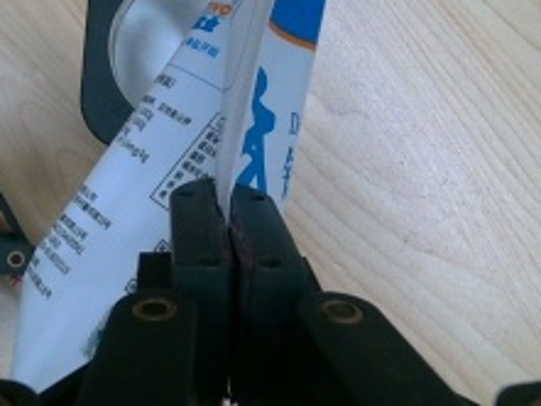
Who's farther from the camera here, the point at column 187, row 343 or the point at column 419, row 91? Format: JSON
Answer: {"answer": "point at column 419, row 91"}
What's the z-distance of the point at column 427, row 11 from the camera? In millimeters, please. Format: JSON
Answer: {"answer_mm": 277}
The point at column 231, row 372 and the point at column 529, row 287: how much farther off is the second one? In millimeters, please. Format: JSON
Answer: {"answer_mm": 208}
please estimate depth for the point at column 175, row 353
In millimeters, please. Format: JSON
Answer: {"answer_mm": 63}
Depth estimate for the point at column 209, row 55, please. In millimeters, please. Format: JSON
Answer: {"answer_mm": 130}
Not the pixel distance, the real one: how far is the point at column 529, row 287 from the point at column 427, row 11? In millimeters, please. Format: JSON
Answer: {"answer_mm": 147}
